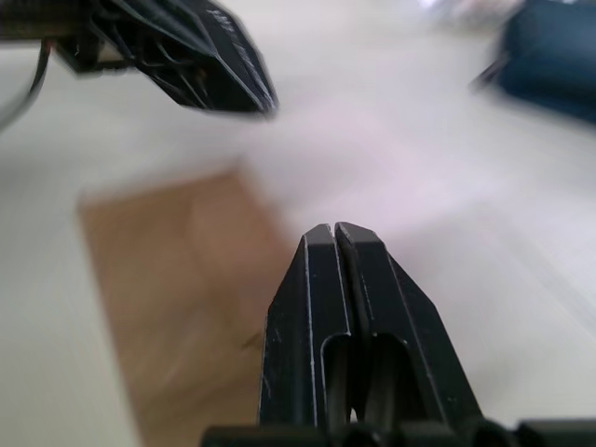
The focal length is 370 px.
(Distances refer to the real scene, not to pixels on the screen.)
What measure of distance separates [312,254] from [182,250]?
0.413 feet

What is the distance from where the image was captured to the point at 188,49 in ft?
0.357

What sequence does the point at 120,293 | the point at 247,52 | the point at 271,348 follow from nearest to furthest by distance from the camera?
the point at 271,348
the point at 247,52
the point at 120,293

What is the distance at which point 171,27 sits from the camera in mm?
108

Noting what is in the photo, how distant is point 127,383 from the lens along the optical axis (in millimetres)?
139

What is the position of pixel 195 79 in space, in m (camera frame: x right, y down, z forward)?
(-0.034, -0.046, 0.116)

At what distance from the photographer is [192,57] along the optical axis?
0.110 meters

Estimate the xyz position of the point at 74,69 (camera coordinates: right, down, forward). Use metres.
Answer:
(-0.087, -0.059, 0.138)

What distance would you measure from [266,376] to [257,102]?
0.268ft

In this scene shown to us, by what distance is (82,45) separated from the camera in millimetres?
129

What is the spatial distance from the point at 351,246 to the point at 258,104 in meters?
0.059

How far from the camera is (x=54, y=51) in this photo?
0.438 ft

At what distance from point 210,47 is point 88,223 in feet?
0.415

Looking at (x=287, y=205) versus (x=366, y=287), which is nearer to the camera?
(x=366, y=287)

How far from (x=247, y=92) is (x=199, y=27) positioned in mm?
24

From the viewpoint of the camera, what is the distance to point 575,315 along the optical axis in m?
0.184

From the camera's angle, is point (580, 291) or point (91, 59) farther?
point (580, 291)

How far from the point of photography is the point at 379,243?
78 millimetres

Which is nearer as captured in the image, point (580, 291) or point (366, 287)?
point (366, 287)

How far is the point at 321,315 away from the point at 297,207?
0.147m

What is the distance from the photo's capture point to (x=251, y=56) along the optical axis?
115 millimetres

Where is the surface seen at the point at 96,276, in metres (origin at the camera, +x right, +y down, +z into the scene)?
(-0.096, 0.025, 0.169)

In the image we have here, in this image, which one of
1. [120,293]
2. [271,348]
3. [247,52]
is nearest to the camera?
[271,348]
